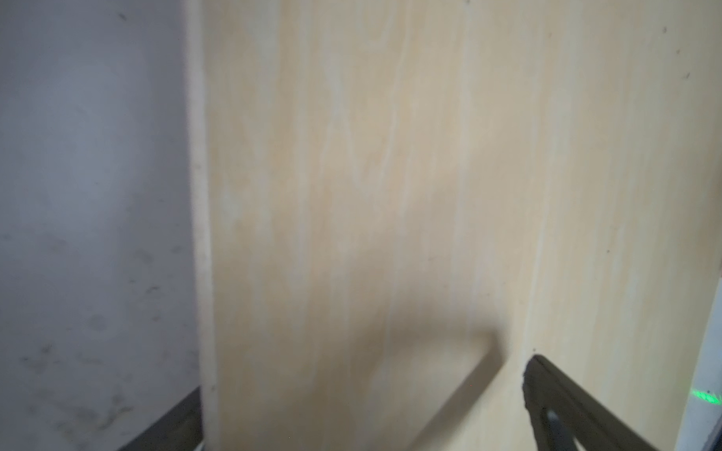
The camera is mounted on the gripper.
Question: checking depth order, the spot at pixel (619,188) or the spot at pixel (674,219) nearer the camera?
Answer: The spot at pixel (619,188) sits closer.

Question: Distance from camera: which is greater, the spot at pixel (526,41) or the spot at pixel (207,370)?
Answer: The spot at pixel (526,41).

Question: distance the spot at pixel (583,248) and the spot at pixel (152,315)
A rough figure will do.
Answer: Estimated: 173 millimetres.

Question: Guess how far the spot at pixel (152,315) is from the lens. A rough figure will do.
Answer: About 89 millimetres from the camera.

